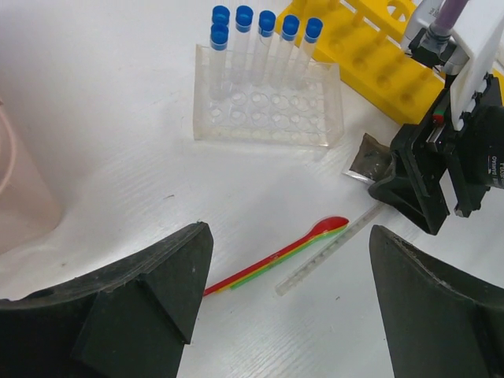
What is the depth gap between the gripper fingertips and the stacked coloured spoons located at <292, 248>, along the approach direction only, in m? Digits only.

0.070

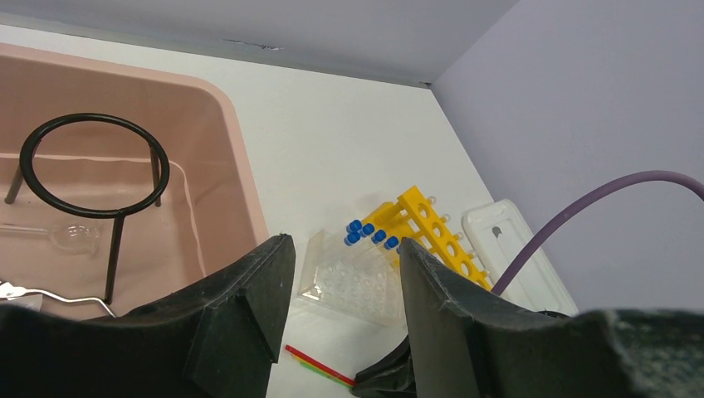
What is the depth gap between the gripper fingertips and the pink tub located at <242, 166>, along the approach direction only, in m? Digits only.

0.116

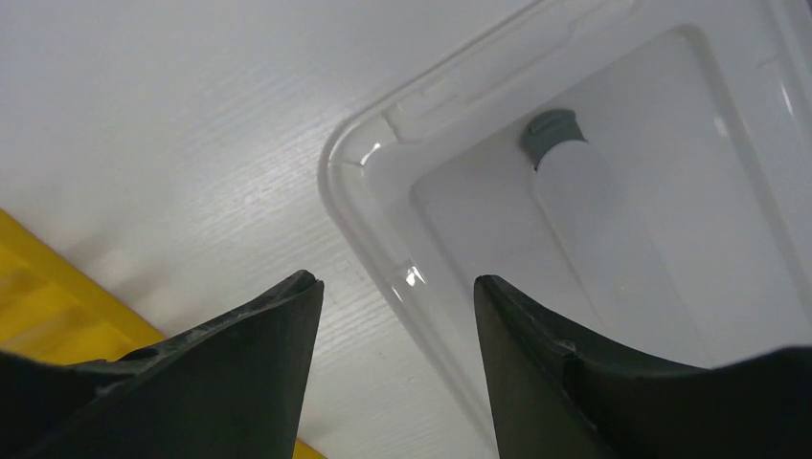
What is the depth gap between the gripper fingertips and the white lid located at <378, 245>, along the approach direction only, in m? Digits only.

0.052

